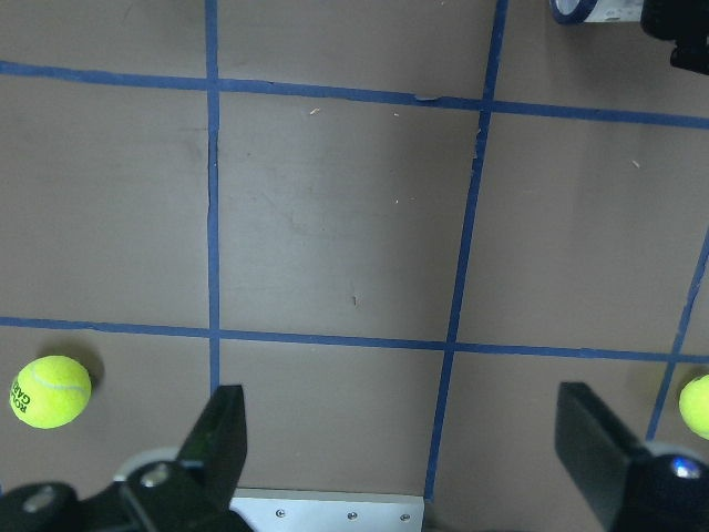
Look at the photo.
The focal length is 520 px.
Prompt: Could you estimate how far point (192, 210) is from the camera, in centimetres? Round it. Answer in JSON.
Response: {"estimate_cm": 47}

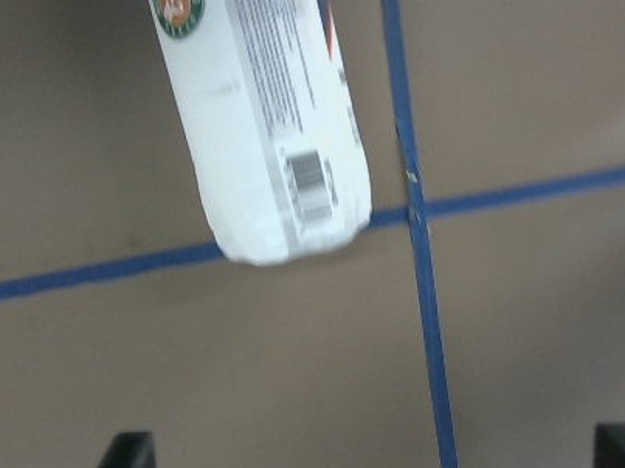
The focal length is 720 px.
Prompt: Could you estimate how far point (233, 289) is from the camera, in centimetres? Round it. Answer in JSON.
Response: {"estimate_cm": 37}

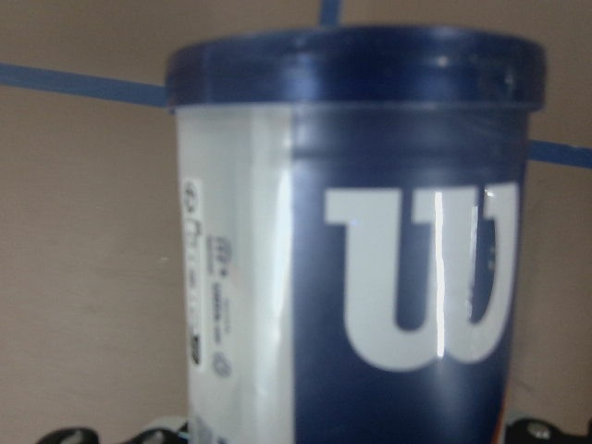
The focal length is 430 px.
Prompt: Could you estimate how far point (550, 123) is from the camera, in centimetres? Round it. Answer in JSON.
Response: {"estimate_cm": 21}

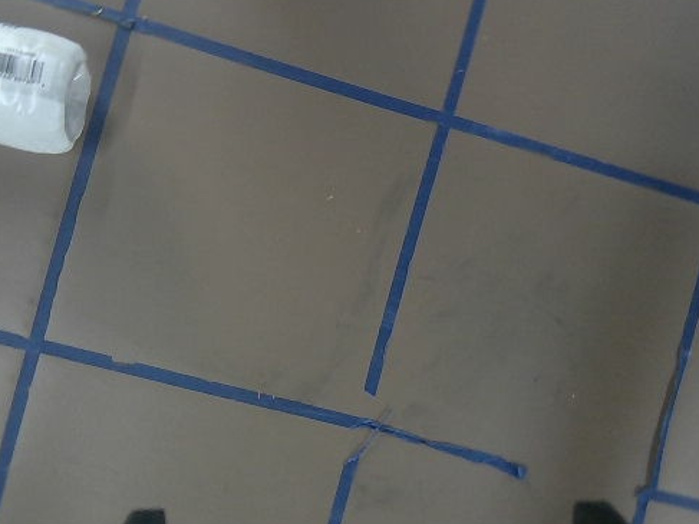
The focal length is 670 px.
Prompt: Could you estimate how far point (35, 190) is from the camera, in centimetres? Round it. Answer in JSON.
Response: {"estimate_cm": 46}

